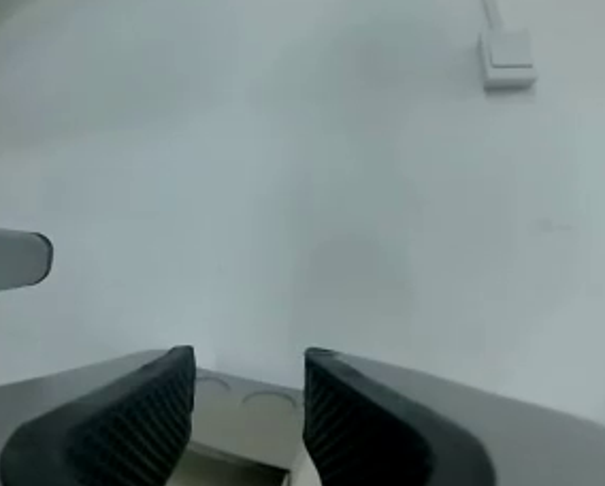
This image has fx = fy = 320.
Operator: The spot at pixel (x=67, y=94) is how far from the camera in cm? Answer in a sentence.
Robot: The depth is 79.2 centimeters.
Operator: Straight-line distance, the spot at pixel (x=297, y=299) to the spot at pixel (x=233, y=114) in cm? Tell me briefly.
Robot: Somewhere around 39.7 centimeters.
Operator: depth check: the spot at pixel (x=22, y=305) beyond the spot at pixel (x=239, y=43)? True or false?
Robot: true
